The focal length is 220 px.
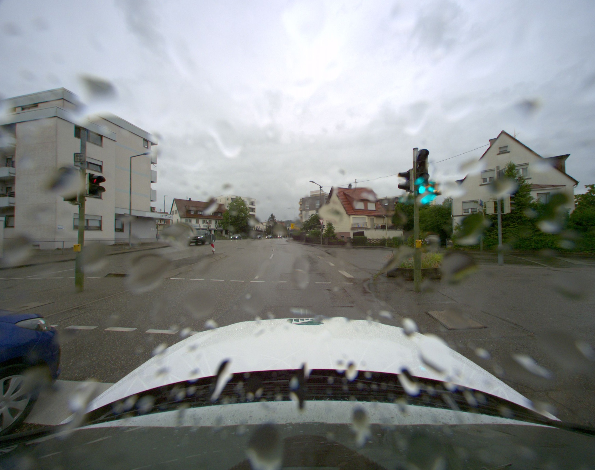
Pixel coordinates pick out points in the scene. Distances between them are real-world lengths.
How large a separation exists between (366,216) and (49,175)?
116 ft

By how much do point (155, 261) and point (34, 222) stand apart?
19084 mm

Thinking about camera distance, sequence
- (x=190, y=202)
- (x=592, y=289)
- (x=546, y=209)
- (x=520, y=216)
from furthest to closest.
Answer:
(x=190, y=202) → (x=520, y=216) → (x=546, y=209) → (x=592, y=289)

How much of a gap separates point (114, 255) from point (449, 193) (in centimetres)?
3598

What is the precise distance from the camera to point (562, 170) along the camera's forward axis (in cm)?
1843

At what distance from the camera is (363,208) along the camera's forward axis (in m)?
34.5

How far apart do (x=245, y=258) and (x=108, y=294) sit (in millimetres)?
7966

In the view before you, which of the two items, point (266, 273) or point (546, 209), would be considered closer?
point (266, 273)

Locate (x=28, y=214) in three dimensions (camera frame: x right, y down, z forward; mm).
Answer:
(-25376, -1799, 20655)

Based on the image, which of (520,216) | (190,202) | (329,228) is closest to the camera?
(520,216)

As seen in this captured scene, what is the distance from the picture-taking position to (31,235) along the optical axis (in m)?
20.5

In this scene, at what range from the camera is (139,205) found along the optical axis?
29.8 m

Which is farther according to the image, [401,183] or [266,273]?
[266,273]

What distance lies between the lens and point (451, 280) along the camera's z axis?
6323mm

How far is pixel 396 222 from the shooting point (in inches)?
1584

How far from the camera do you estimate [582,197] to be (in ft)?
78.9

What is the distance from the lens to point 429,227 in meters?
29.0

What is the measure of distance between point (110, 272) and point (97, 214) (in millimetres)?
20322

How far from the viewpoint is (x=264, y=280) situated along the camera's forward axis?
7469 mm

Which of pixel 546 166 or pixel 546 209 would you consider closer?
pixel 546 209

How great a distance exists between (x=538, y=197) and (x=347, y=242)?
18.0m

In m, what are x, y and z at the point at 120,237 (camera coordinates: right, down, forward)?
(-22.14, 0.50, 27.26)

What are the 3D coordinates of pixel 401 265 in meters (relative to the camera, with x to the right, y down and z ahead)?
(3.15, 1.00, 7.03)
